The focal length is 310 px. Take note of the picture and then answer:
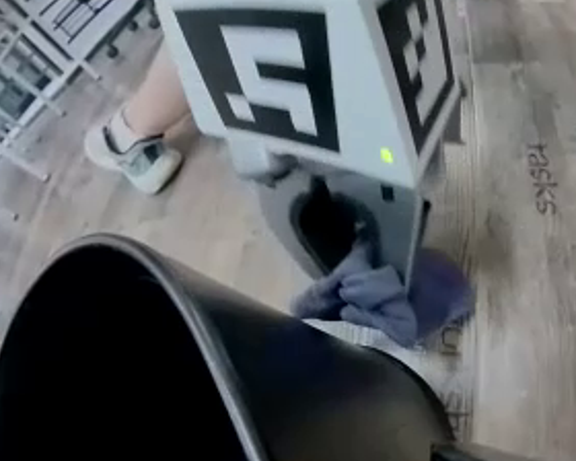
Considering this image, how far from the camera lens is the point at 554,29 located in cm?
37.1

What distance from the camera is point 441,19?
3.62 inches

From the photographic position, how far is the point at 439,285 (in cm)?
20.2

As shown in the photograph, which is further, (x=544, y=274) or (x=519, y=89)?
(x=519, y=89)

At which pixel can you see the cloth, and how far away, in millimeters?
(387,291), 159 millimeters

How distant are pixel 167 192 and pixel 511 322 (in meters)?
0.603

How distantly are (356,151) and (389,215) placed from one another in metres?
0.061

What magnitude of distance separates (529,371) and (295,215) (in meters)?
0.235

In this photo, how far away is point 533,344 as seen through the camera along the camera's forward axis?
19.9 cm

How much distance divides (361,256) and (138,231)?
54.7 cm

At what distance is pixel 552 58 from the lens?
0.343m

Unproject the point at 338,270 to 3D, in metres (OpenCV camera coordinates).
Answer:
(0.029, 0.023, 0.181)

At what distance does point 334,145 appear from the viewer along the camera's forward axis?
10.2 centimetres

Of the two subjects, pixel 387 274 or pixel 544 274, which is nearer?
pixel 387 274

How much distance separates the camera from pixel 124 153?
58.5 centimetres

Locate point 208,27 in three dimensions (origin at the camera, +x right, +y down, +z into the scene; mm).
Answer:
(-25, -57, 87)

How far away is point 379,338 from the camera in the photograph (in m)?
0.281

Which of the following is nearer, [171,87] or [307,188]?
[307,188]
